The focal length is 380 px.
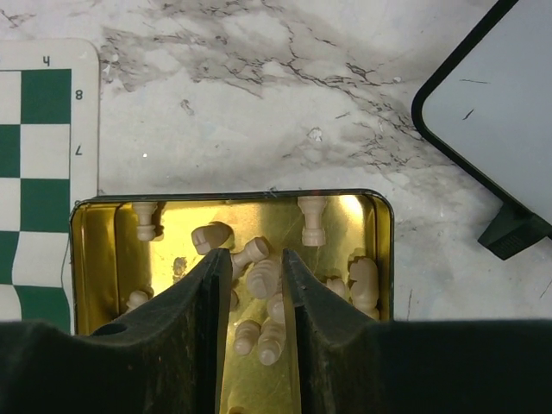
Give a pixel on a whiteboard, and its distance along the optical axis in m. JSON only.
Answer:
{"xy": [538, 112], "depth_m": 0.170}

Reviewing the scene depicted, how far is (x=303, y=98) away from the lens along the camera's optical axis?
0.24m

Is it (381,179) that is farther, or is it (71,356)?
(381,179)

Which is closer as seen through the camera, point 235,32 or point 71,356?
point 71,356

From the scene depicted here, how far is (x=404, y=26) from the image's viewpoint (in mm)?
231

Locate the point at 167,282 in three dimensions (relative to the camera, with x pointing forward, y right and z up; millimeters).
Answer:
(245, -71, -50)

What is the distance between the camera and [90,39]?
0.812 feet

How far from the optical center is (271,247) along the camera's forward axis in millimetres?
239

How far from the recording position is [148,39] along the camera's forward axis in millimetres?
244

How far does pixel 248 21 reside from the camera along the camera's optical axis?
23.8cm

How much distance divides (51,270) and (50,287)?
0.039 ft

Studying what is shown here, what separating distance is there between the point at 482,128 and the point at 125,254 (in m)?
0.22

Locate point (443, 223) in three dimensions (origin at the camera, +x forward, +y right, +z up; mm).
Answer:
(232, 103, -10)

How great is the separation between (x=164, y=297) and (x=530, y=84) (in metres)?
0.17

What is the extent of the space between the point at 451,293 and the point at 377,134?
0.358ft

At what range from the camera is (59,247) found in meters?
0.25

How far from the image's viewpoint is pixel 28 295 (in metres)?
0.26

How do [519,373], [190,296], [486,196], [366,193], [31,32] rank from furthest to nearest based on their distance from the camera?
1. [31,32]
2. [486,196]
3. [366,193]
4. [190,296]
5. [519,373]
